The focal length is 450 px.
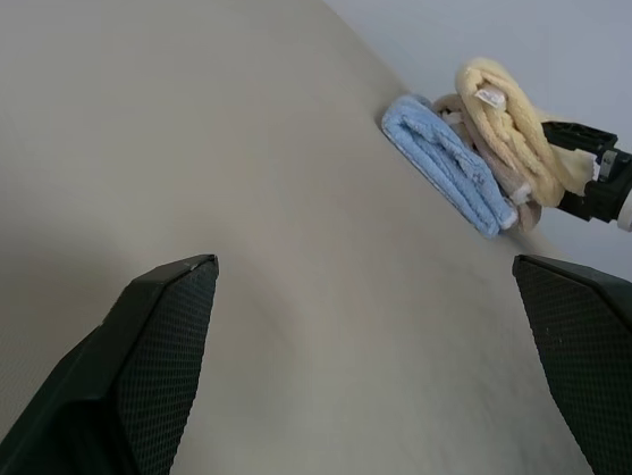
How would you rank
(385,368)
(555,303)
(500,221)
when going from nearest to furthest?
1. (555,303)
2. (385,368)
3. (500,221)

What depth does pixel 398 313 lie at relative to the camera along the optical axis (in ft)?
0.785

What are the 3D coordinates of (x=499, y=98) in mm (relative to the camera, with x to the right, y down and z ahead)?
(166, -126, 399)

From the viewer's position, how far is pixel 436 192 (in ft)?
1.405

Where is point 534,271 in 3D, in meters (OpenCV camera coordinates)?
(0.047, 0.007, 0.095)

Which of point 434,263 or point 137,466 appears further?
point 434,263

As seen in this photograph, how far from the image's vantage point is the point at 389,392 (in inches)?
7.71

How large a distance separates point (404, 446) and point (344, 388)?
0.038 meters

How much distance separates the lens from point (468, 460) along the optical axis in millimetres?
211

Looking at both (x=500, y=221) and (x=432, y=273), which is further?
(x=500, y=221)

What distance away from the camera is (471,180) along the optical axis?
0.433 metres

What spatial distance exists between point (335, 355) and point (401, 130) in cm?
30.2

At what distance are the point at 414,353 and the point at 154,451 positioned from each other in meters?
0.178

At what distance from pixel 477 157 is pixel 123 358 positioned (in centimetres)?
42.2

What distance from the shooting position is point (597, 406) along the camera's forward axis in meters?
0.072

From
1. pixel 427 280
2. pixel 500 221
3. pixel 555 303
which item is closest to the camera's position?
pixel 555 303

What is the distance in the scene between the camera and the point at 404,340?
228 millimetres

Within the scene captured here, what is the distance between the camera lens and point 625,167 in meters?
0.360

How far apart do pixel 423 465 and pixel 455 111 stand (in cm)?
35.8

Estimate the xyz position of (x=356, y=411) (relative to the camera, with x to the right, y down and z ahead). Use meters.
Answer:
(0.016, 0.068, 0.174)

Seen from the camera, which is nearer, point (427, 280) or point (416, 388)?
point (416, 388)

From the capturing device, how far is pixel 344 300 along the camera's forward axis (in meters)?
0.212

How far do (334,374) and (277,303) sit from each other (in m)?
0.036
